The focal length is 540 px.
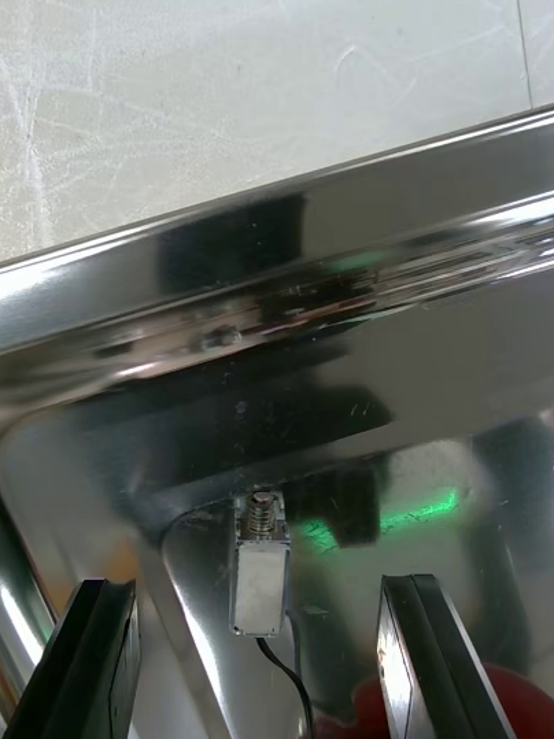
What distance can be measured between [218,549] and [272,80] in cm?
9.6

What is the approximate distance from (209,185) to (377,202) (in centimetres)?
3.9

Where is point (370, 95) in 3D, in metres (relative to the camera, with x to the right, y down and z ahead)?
(0.018, -0.051, 0.098)

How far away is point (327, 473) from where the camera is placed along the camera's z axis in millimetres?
117

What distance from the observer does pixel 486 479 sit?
0.396 ft

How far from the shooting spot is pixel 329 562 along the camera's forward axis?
0.404ft

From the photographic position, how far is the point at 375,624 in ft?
0.42

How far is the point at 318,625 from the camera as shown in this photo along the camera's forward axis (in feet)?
0.42

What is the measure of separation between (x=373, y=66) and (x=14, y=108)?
6.6 centimetres

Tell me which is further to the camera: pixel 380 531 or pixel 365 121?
pixel 380 531

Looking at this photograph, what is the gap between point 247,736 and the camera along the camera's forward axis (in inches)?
5.32

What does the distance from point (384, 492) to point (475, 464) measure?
2.1 centimetres

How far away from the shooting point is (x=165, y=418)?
0.11 metres

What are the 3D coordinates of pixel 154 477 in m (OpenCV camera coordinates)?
(-0.026, 0.023, 0.114)

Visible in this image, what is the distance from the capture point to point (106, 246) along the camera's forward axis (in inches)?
2.87

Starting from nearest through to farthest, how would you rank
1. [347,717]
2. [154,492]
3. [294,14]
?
[294,14], [154,492], [347,717]

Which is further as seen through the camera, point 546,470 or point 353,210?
point 546,470
